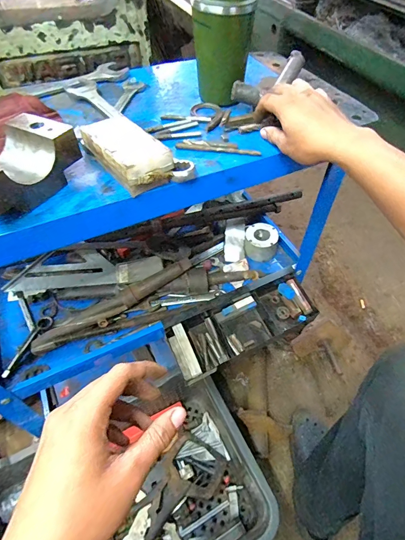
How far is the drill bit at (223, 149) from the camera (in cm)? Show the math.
Endpoints: (175, 144), (260, 152)
Actual size: about 11.3 cm
Apparent size = sqrt((260 - 175)^2 + (152 - 144)^2) = 85 px
Focal length: about 330 px
Depth = focal length * actual size / apparent size = 330 * 11.3 / 85 = 43.9 cm
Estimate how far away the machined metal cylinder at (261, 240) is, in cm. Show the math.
Endpoints: (261, 222), (261, 262)
Actual size: about 9.3 cm
Apparent size = 262 - 222 = 40 px
Depth = focal length * actual size / apparent size = 330 * 9.3 / 40 = 76.7 cm
